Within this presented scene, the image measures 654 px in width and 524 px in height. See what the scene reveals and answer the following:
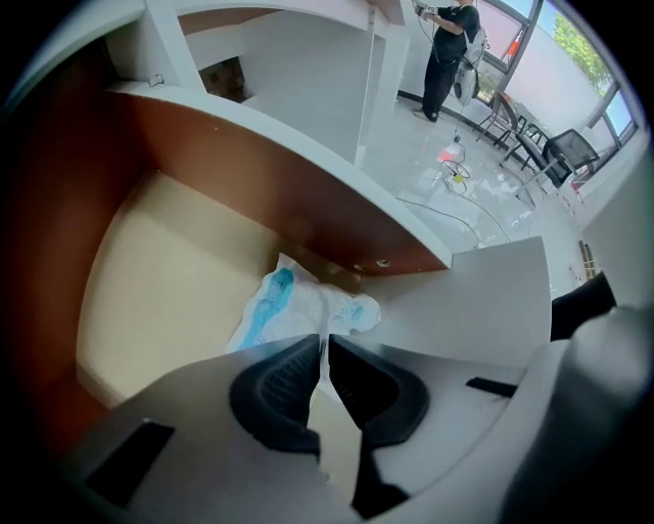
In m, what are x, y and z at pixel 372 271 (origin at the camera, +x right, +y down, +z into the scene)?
(0.045, 0.010, 0.151)

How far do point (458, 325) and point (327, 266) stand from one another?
0.427 ft

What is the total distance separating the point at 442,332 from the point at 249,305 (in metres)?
0.160

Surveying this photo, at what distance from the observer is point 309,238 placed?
14.0cm

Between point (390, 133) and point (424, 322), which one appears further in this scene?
point (390, 133)

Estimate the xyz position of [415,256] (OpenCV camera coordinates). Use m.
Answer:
(0.060, -0.004, 0.098)

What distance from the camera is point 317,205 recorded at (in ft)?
0.299

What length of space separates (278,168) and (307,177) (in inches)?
0.66

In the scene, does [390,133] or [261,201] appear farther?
[390,133]

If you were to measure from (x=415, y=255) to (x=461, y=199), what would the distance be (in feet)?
3.946

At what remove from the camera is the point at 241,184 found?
95mm

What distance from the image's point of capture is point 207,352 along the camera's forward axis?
120 mm

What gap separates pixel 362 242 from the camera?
4.33 inches

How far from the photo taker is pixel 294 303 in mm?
127

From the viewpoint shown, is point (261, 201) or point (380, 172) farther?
point (380, 172)

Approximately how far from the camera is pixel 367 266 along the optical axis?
0.145 meters

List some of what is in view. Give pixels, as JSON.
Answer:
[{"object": "open desk drawer", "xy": [164, 275]}]

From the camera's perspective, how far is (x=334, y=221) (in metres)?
0.100
